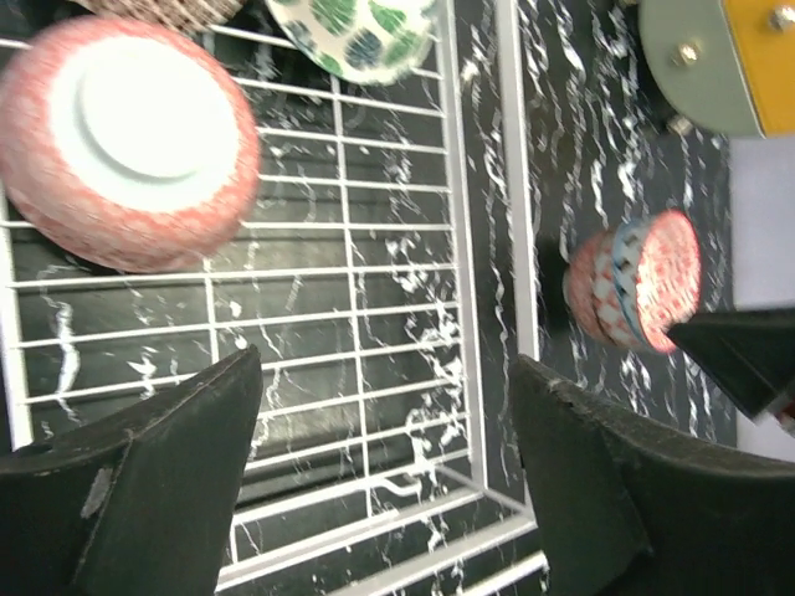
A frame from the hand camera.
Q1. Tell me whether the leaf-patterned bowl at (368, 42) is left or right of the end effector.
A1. left

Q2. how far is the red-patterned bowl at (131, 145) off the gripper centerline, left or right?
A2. left: 9.7cm

